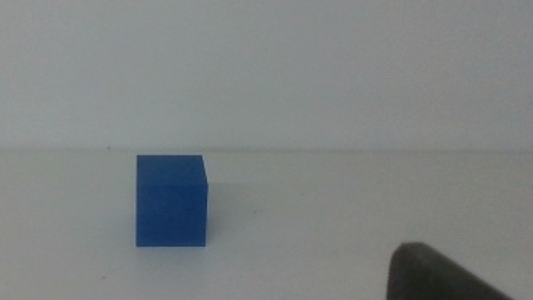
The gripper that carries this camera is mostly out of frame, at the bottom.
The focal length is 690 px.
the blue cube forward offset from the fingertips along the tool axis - 34.4cm
